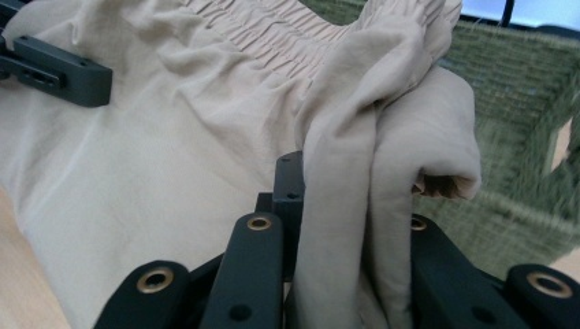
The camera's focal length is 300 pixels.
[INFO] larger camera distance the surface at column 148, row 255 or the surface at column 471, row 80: surface at column 471, row 80
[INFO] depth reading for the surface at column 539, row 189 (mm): 241
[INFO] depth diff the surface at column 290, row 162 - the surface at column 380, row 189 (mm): 38
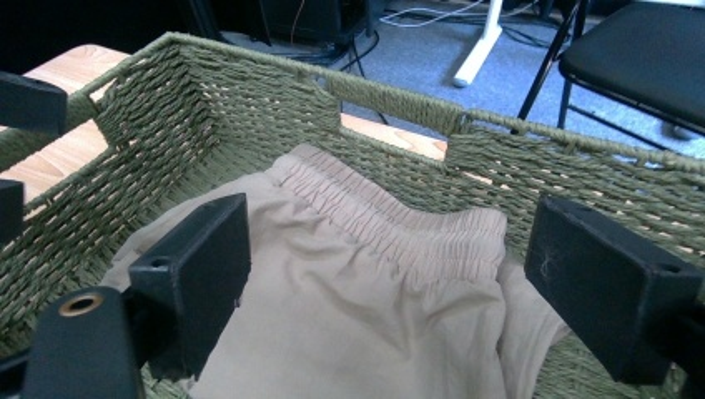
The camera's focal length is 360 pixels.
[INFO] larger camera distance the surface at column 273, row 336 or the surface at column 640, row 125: surface at column 640, row 125
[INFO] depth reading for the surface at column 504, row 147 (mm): 197
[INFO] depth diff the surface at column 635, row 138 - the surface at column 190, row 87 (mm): 803
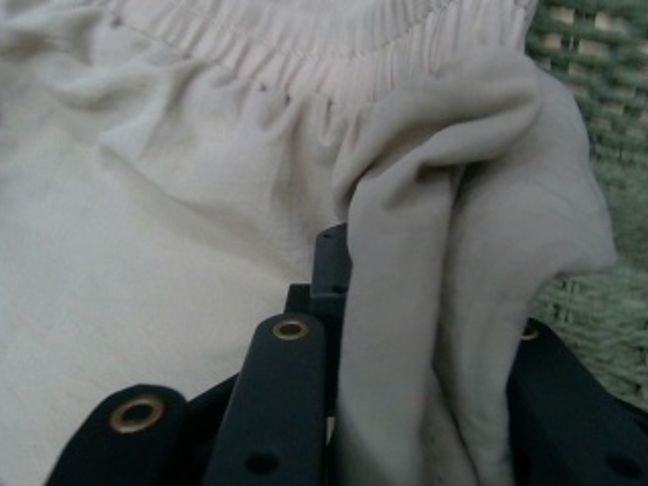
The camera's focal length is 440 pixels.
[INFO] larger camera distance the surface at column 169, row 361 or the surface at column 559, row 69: surface at column 559, row 69
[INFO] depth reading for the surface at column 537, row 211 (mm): 62
